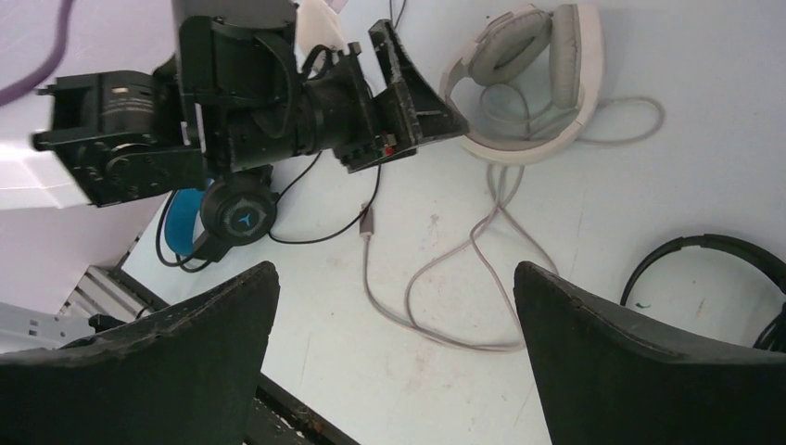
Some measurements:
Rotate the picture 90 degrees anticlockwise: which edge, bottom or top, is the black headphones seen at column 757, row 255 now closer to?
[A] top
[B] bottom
A
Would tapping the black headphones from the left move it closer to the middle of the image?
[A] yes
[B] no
B
